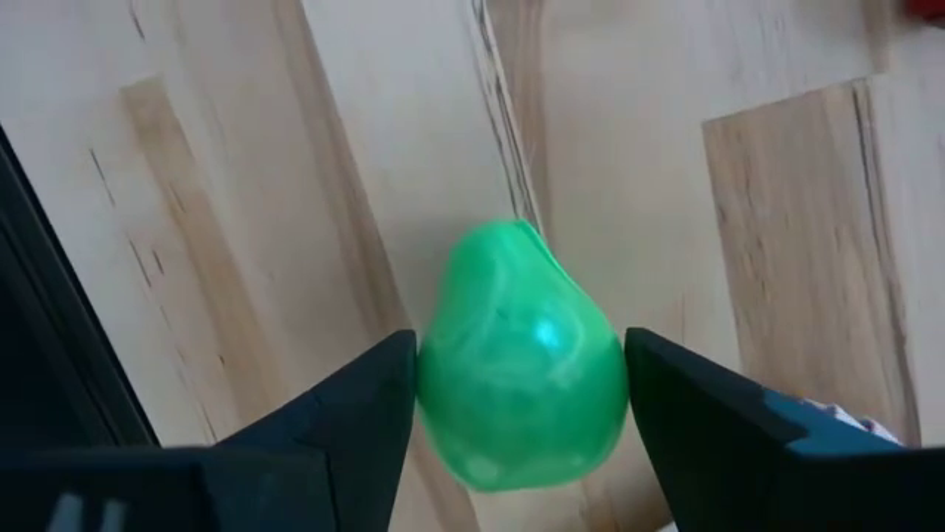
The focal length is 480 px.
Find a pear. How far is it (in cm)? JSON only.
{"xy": [521, 355], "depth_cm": 9.2}
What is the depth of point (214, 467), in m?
0.037
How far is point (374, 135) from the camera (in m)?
0.126
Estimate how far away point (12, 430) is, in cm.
16.2
